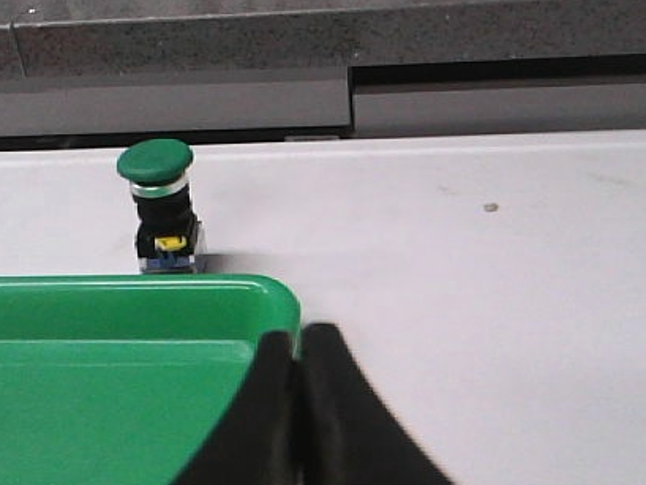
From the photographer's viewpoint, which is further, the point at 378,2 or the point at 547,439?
the point at 378,2

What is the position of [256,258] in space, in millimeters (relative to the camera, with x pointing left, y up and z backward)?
(38, -9, -443)

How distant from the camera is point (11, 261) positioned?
17.94 inches

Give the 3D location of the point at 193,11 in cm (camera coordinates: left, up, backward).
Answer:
(8.7, 15.5, -50.9)

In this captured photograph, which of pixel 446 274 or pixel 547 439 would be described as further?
pixel 446 274

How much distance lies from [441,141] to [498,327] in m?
0.19

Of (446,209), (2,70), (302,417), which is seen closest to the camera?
(302,417)

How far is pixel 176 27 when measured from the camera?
503 mm

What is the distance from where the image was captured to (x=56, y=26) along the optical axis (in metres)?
0.51

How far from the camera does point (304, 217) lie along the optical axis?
18.69 inches

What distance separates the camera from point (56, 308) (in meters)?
0.39

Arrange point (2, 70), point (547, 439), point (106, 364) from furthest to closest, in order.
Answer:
1. point (2, 70)
2. point (106, 364)
3. point (547, 439)

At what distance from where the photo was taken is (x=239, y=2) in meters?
0.52

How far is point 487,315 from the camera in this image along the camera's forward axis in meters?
0.39

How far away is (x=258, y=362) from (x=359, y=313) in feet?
0.98

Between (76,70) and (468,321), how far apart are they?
319mm

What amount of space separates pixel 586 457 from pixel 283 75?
314 millimetres

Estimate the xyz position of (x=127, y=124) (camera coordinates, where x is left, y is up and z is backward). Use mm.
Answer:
(145, 87, -565)

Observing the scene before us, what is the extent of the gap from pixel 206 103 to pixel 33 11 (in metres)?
0.14

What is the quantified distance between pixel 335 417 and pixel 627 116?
504mm

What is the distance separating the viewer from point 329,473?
78mm

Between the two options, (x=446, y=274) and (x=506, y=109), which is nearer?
(x=446, y=274)

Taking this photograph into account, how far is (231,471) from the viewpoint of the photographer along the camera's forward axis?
7.8 cm
